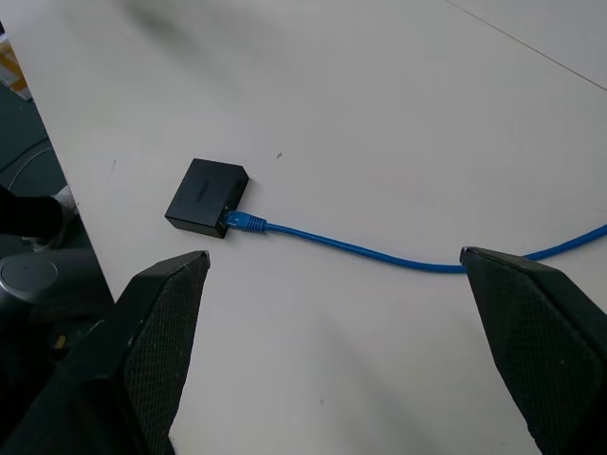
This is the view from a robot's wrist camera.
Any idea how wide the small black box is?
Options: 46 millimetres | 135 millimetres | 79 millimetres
46 millimetres
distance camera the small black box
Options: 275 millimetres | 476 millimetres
275 millimetres
